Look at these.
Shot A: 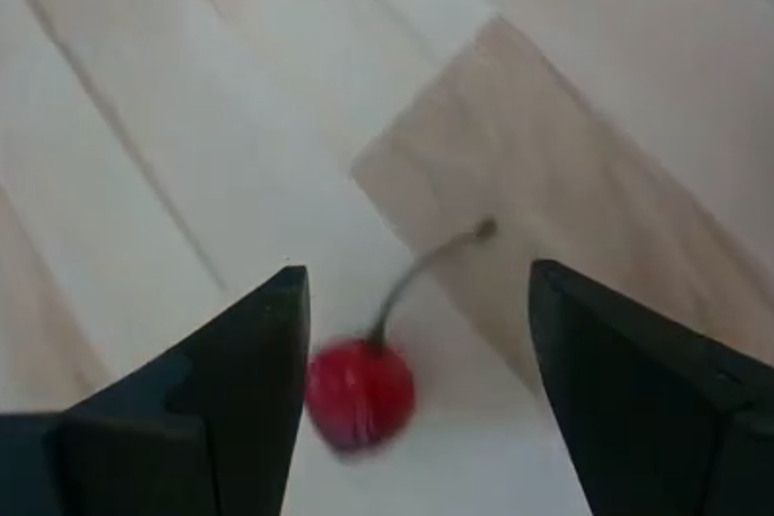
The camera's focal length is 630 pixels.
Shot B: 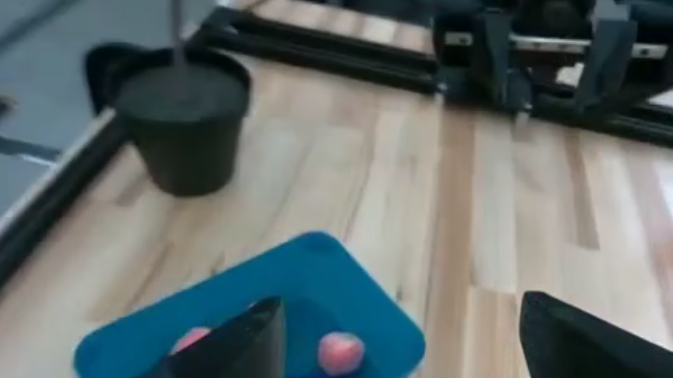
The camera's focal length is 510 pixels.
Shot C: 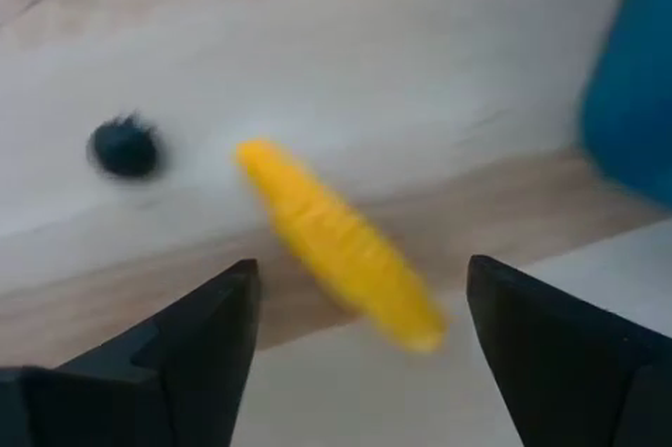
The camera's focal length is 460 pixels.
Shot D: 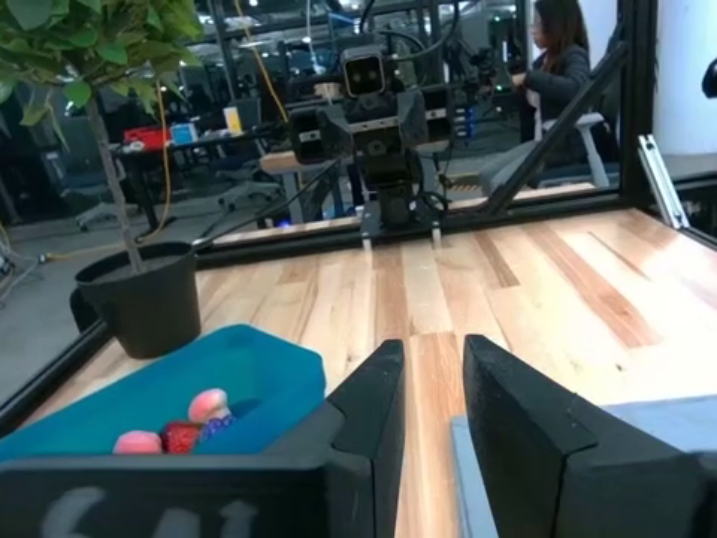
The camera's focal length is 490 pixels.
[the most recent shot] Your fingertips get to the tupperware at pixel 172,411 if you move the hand 18 cm to the left, 18 cm down and 22 cm forward.
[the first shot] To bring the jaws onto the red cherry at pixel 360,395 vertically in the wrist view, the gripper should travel 2 cm down.
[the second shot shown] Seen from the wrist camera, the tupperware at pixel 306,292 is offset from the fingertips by 5 cm to the left.
